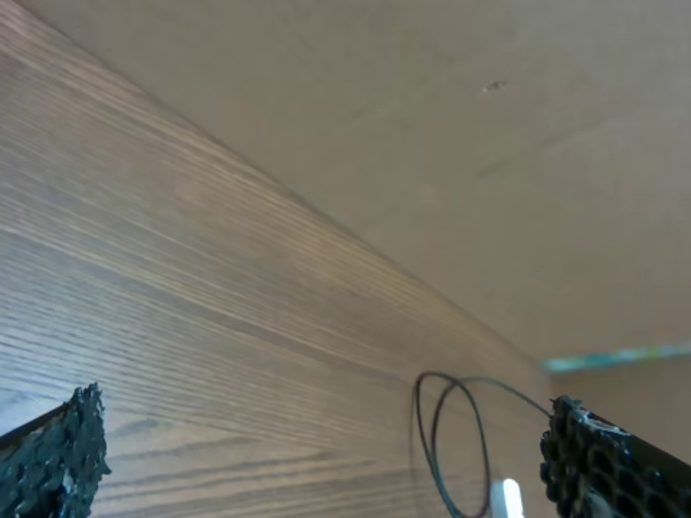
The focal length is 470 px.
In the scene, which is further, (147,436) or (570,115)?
(570,115)

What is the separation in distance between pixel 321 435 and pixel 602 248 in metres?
0.44

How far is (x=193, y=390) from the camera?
0.34m

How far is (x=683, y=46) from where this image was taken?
36.1 cm

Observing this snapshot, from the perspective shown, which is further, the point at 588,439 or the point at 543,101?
the point at 543,101

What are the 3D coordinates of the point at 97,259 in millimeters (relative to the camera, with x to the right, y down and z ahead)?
(-170, 0, 314)

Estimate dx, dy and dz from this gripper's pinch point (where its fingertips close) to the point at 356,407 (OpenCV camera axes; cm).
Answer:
(1.5, 12.2, 39.4)

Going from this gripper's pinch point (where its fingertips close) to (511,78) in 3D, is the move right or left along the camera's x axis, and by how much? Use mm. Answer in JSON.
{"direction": "right", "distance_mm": 140}

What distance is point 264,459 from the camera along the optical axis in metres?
0.38

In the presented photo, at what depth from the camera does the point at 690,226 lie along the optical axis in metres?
0.57

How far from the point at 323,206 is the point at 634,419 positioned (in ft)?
2.71

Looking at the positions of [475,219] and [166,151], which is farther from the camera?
[475,219]

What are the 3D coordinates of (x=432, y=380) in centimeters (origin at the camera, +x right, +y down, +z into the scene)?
(11.7, 16.4, 63.6)

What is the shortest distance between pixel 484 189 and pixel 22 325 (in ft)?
1.43

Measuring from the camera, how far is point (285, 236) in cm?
48.0

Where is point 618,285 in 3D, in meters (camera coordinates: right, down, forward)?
(0.411, 0.040, 0.713)

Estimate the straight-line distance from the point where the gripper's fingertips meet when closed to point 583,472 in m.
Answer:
0.05

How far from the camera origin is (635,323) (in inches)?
33.16

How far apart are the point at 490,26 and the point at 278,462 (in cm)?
37.9

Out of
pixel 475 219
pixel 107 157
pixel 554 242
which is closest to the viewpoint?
pixel 107 157

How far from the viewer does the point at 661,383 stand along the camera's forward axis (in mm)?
942

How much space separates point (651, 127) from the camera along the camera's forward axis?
43.4cm

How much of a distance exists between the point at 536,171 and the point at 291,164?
25.3 centimetres

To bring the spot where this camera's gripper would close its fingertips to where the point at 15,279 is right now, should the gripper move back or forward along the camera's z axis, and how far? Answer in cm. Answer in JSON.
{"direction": "forward", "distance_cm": 17.5}

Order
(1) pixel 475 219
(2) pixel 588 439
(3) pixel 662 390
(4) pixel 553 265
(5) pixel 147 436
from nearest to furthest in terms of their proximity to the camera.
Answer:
(2) pixel 588 439 → (5) pixel 147 436 → (1) pixel 475 219 → (4) pixel 553 265 → (3) pixel 662 390

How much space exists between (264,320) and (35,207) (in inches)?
7.90

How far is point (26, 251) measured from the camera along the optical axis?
0.917ft
